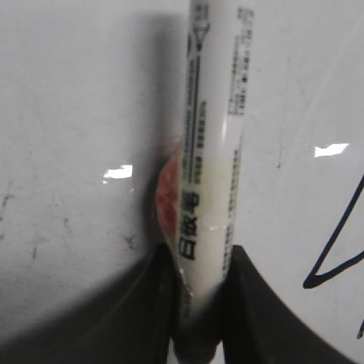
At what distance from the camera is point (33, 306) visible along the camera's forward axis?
106 mm

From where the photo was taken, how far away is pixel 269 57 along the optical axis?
121 mm

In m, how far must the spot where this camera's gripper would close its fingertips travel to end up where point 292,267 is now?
0.044

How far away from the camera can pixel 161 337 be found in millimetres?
70

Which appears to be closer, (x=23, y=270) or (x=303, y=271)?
(x=23, y=270)

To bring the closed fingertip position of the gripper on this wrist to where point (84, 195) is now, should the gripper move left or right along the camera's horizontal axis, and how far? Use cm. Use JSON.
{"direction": "left", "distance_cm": 3.2}

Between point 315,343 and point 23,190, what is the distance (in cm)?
7.7

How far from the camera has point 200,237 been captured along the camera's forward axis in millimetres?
112

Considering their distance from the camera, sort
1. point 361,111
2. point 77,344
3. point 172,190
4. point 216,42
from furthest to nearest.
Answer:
point 361,111 > point 172,190 > point 216,42 > point 77,344

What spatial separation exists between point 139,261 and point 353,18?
113 millimetres

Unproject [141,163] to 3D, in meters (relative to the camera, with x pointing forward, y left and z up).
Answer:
(0.109, 0.012, 0.005)

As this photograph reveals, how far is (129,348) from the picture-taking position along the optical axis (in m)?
0.066

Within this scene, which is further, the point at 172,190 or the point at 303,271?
the point at 303,271

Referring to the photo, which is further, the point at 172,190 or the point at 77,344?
the point at 172,190

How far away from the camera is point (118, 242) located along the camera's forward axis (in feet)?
0.366

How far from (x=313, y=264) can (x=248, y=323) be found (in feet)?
0.266

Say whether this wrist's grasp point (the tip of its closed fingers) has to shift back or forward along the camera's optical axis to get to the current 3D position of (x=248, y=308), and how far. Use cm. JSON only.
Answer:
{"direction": "back", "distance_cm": 3.8}

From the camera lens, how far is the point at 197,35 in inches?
3.79

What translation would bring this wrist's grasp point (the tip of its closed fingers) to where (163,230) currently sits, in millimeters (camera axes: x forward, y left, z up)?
(3, 11, 13)

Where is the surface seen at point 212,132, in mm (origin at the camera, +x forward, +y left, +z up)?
(99, -8, 13)

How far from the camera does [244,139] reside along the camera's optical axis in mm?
123

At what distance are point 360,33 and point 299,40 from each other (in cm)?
2.8

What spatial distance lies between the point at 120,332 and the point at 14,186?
49 mm

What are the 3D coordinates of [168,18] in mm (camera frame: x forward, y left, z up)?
(105, 4, 46)

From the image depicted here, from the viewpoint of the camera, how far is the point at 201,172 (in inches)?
4.10

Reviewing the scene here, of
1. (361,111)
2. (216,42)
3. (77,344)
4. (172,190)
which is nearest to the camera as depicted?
(77,344)
